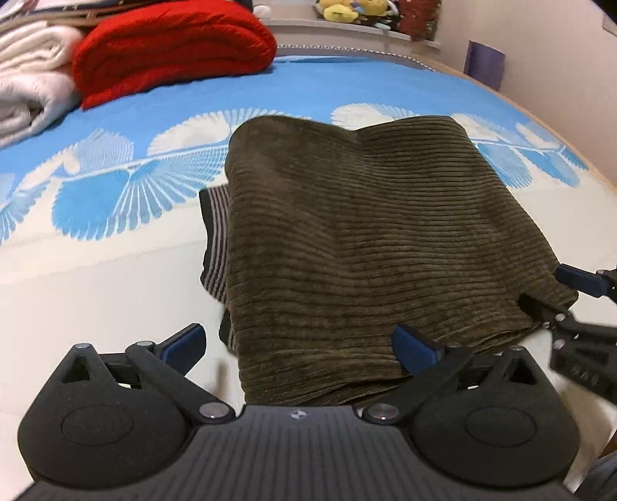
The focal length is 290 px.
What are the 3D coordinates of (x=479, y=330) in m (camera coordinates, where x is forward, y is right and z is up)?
(0.160, 0.119, -0.049)

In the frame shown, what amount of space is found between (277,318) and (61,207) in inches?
13.96

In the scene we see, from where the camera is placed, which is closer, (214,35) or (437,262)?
(437,262)

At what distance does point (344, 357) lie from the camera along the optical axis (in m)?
0.12

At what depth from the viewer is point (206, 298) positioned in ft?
0.70

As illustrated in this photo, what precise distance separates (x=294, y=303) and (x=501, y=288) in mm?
171

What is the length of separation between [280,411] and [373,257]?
0.439 ft

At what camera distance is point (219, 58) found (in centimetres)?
59.6

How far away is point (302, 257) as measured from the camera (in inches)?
6.00

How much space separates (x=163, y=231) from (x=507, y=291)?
0.31 m

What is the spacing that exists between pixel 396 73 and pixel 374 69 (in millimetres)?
79

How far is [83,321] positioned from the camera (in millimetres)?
185

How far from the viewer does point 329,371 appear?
11.7 centimetres

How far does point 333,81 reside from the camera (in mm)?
638

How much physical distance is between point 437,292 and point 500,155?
47.5 centimetres

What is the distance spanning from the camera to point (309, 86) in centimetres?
59.2

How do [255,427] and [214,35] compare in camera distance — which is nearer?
[255,427]

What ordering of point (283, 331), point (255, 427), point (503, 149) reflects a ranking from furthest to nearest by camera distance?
1. point (503, 149)
2. point (283, 331)
3. point (255, 427)

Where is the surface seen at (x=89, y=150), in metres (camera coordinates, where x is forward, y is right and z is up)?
(0.375, -0.370, 0.189)

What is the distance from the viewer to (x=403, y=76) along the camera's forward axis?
0.79m

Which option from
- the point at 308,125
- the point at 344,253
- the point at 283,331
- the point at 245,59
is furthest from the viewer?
the point at 245,59

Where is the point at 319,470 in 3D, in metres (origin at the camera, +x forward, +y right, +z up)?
(0.042, 0.003, -0.039)

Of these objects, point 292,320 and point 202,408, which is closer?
point 202,408
